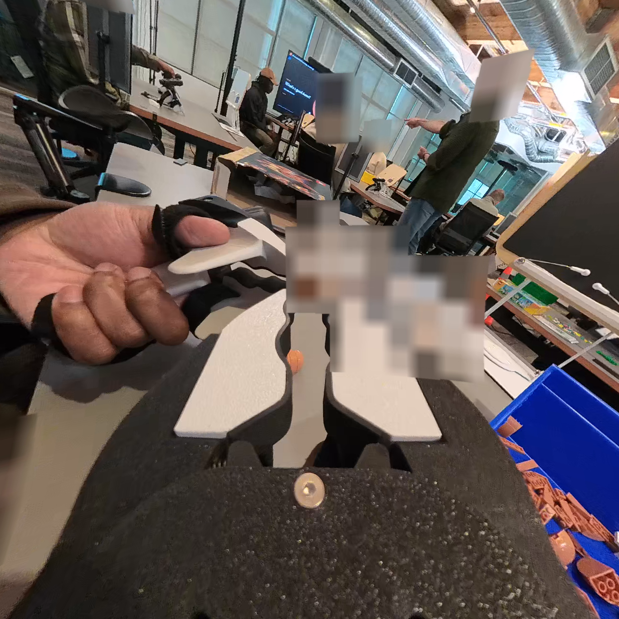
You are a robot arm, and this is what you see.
[request] What's the as-the-crow-flies distance from the point at (398, 175) to the point at (328, 396) in cm?
[reply] Approximately 327.8 cm.
[request] From where this photo was taken, how far away is the blue bin at pixel (569, 432) in cm?
[reply] Approximately 28.9 cm.
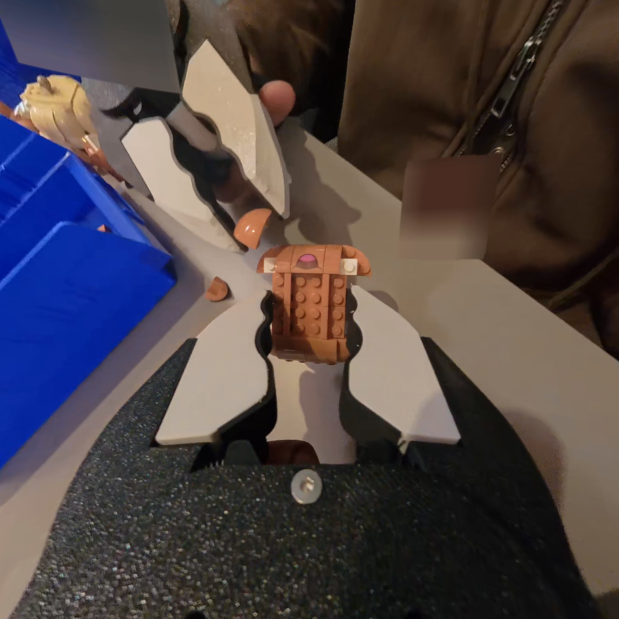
[request] What's the as-the-crow-flies distance from the point at (62, 227) to the desk at pixel (452, 301) in cm?
[reply] Approximately 24.6 cm.
[request] From where this photo was taken, how far away is the point at (43, 247) in cm?
[reply] Approximately 15.2 cm.
